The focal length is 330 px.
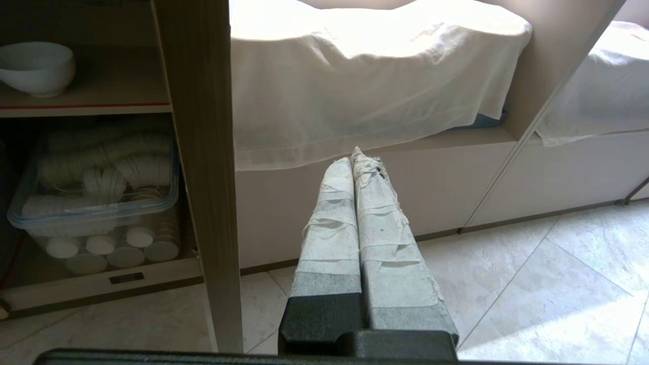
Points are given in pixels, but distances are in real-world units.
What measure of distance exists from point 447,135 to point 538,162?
367 mm

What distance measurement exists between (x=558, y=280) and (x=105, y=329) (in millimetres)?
1336

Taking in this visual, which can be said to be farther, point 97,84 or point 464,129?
point 464,129

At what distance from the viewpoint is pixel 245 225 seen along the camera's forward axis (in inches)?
31.00

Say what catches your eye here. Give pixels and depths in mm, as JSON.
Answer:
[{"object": "white cloth", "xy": [364, 76], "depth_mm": 663}]

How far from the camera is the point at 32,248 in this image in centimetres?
82.1

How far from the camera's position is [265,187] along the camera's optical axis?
72.5 cm

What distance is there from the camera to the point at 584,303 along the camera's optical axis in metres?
1.01

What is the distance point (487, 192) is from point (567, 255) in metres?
0.45

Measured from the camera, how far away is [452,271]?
1.04 m

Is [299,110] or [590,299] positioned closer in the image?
[299,110]

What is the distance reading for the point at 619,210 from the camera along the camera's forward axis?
4.518 ft

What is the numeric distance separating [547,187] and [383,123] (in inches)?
28.94

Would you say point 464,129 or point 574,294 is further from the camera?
point 574,294

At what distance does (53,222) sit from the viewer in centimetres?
64.5

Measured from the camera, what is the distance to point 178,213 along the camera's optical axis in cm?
79.9

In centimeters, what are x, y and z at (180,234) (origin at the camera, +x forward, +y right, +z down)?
(84.1, -37.5, 13.0)

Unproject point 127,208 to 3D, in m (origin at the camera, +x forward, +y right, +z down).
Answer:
(0.673, -0.412, 0.049)
